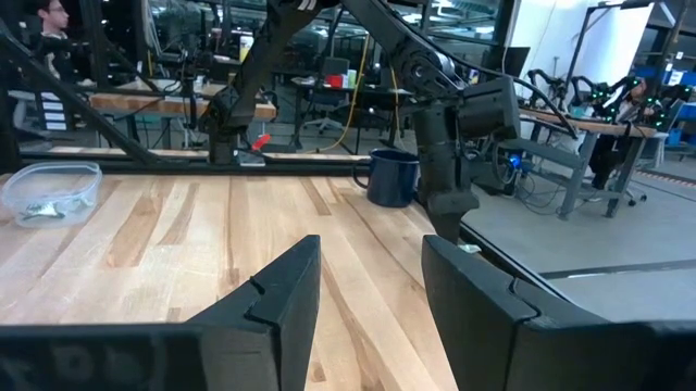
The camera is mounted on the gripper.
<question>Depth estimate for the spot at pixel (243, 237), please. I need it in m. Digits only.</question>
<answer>0.49</answer>
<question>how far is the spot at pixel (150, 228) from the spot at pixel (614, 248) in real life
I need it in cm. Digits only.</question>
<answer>298</answer>
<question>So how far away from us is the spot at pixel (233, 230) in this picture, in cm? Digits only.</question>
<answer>51</answer>
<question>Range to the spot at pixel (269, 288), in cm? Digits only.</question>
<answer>7</answer>
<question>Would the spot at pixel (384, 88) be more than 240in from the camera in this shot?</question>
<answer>no</answer>
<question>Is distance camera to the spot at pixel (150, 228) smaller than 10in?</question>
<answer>no</answer>
